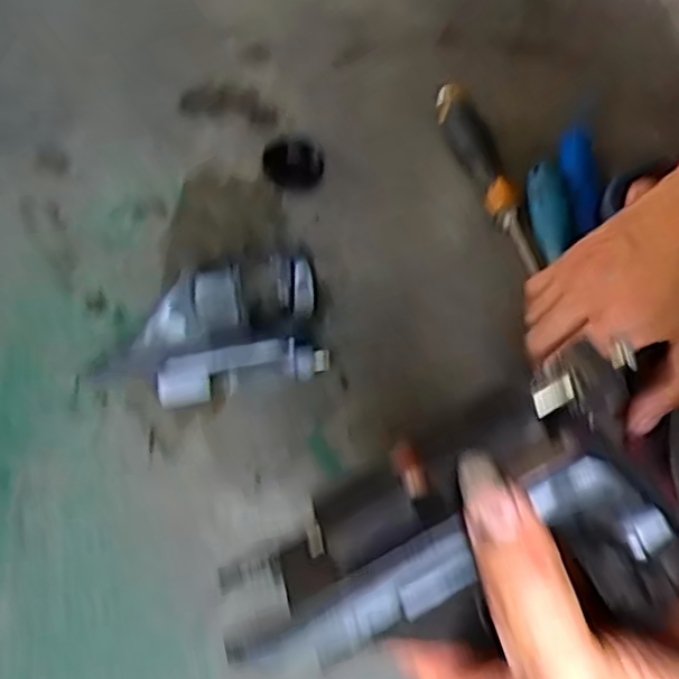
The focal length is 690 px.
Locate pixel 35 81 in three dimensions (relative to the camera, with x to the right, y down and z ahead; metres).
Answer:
(-0.296, -0.251, 0.670)

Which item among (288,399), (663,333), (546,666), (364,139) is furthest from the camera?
(364,139)

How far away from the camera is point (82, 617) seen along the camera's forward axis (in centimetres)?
37.4

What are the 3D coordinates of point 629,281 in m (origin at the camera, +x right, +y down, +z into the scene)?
(0.139, -0.028, 0.331)

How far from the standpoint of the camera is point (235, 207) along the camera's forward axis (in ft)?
1.72

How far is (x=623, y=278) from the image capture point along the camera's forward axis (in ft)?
1.09

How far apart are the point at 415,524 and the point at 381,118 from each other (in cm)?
39.4

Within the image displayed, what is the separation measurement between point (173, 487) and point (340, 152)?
27.9cm

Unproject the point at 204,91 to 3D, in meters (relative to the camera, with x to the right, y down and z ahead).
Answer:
(-0.105, -0.194, 0.538)

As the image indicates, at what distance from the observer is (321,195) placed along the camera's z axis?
512 millimetres

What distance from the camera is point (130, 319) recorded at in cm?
44.7

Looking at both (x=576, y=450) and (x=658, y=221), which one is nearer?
(x=576, y=450)

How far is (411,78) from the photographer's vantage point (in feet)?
1.80

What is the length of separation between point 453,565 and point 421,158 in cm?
37.5

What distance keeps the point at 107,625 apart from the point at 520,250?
354mm

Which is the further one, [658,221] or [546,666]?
[658,221]

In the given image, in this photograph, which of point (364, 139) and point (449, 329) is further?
point (364, 139)

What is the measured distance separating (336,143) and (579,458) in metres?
0.37

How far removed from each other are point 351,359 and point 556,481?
24.0 centimetres

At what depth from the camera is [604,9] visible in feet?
2.00

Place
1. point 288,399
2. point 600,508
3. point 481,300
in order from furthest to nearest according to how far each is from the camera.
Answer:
point 481,300, point 288,399, point 600,508

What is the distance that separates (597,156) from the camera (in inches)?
20.71

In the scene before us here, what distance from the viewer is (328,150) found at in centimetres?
52.2
